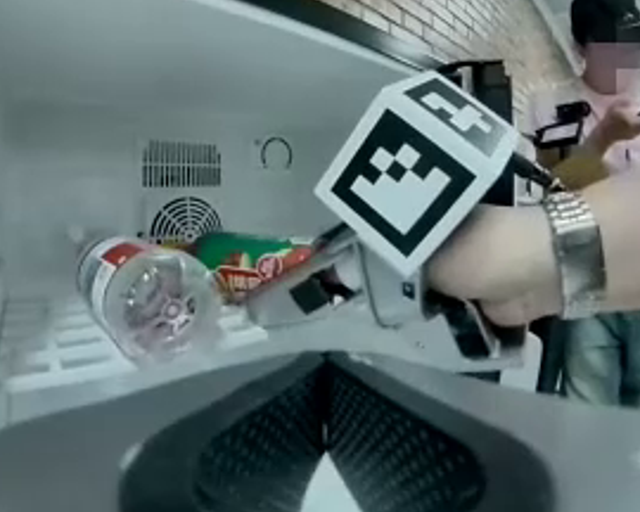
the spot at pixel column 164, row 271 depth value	18 centimeters
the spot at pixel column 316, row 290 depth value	21 centimeters
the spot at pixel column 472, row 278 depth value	18 centimeters
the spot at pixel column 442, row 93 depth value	16 centimeters
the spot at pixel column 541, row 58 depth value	206 centimeters
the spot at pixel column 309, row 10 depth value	19 centimeters
